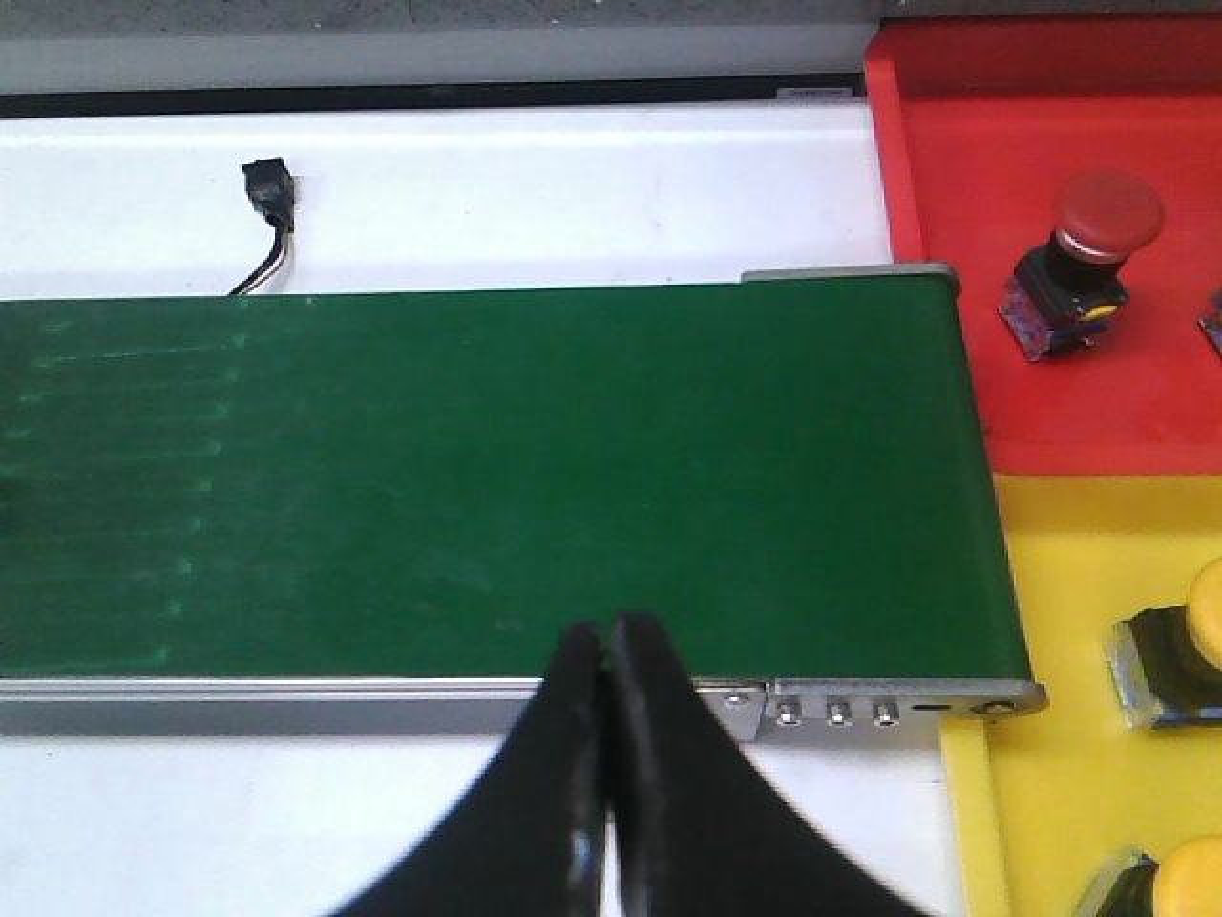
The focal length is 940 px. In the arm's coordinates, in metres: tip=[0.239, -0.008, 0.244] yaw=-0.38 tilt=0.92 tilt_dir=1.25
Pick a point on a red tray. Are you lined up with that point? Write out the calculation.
Red tray: at (995, 109)
Going straight down, the gripper lands at: (680, 879)
Gap right in the image ≈ 0.173 m
Gap up in the image ≈ 0.353 m
Image right, in the arm's axes = (cos(yaw), sin(yaw)) = (cos(-0.38), sin(-0.38)) = (0.929, -0.371)
Image up, in the arm's axes = (-sin(yaw), cos(yaw)) = (0.371, 0.929)
Move = gap right · image right + gap up · image up = 0.173 · (0.929, -0.371) + 0.353 · (0.371, 0.929) = (0.292, 0.264) m
Target = tip + move = (0.239, -0.008) + (0.292, 0.264) = (0.531, 0.256) m
Distance to move = √(0.292² + 0.264²) = 0.394 m
Lined up (within 0.02 m)? 0.394 ≥ 0.02, so no
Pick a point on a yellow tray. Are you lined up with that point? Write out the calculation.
Yellow tray: at (1058, 788)
Going straight down, the gripper lands at: (680, 879)
Gap right in the image ≈ 0.125 m
Gap up in the image ≈ 0.034 m
Image right, in the arm's axes = (cos(yaw), sin(yaw)) = (cos(-0.38), sin(-0.38)) = (0.929, -0.371)
Image up, in the arm's axes = (-sin(yaw), cos(yaw)) = (0.371, 0.929)
Move = gap right · image right + gap up · image up = 0.125 · (0.929, -0.371) + 0.034 · (0.371, 0.929) = (0.129, -0.015) m
Target = tip + move = (0.239, -0.008) + (0.129, -0.015) = (0.368, -0.023) m
Distance to move = √(0.129² + (-0.015)²) = 0.130 m
Lined up (within 0.02 m)? 0.130 ≥ 0.02, so no
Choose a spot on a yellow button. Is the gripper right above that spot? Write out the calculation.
Yellow button: at (1207, 587)
Going straight down, the gripper lands at: (680, 879)
Gap right in the image ≈ 0.156 m
Gap up in the image ≈ 0.073 m
Image right, in the arm's axes = (cos(yaw), sin(yaw)) = (cos(-0.38), sin(-0.38)) = (0.929, -0.371)
Image up, in the arm's axes = (-sin(yaw), cos(yaw)) = (0.371, 0.929)
Move = gap right · image right + gap up · image up = 0.156 · (0.929, -0.371) + 0.073 · (0.371, 0.929) = (0.172, 0.010) m
Target = tip + move = (0.239, -0.008) + (0.172, 0.010) = (0.411, 0.002) m
Distance to move = √(0.172² + 0.010²) = 0.172 m
Lined up (within 0.02 m)? 0.172 ≥ 0.02, so no
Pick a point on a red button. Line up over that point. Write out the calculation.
Red button: at (1110, 211)
Going straight down, the gripper lands at: (680, 879)
Gap right in the image ≈ 0.166 m
Gap up in the image ≈ 0.214 m
Image right, in the arm's axes = (cos(yaw), sin(yaw)) = (cos(-0.38), sin(-0.38)) = (0.929, -0.371)
Image up, in the arm's axes = (-sin(yaw), cos(yaw)) = (0.371, 0.929)
Move = gap right · image right + gap up · image up = 0.166 · (0.929, -0.371) + 0.214 · (0.371, 0.929) = (0.234, 0.137) m
Target = tip + move = (0.239, -0.008) + (0.234, 0.137) = (0.473, 0.129) m
Distance to move = √(0.234² + 0.137²) = 0.271 m
Lined up before moving (within 0.02 m)? 0.271 ≥ 0.02, so no
